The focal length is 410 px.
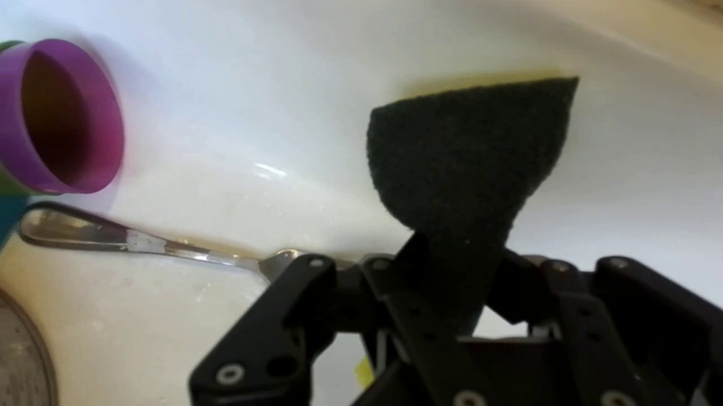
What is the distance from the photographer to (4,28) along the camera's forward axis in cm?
24.2

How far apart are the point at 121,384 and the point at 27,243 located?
0.094 meters

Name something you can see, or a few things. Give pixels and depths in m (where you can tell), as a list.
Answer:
- sponge [469, 152]
- purple-pink cup [107, 136]: 0.240 m
- metal fork [186, 250]: 0.239 m

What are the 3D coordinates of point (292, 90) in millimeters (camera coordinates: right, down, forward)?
(-43, -69, 251)

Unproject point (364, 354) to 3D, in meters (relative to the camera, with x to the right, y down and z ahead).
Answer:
(0.000, 0.043, 0.120)

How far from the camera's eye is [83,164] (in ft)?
0.755

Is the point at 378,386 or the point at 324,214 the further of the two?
the point at 324,214

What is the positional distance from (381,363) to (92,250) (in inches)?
7.85

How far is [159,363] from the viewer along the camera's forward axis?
227 mm

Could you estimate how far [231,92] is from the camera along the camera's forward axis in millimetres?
253

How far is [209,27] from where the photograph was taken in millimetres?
243

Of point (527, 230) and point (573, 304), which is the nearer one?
point (573, 304)

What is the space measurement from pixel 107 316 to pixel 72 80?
0.129 m

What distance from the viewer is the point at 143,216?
0.242 m

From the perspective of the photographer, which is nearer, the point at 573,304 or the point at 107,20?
the point at 573,304

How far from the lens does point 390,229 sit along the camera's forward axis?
25.7 centimetres

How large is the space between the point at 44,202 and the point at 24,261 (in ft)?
0.111

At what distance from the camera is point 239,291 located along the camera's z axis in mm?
240
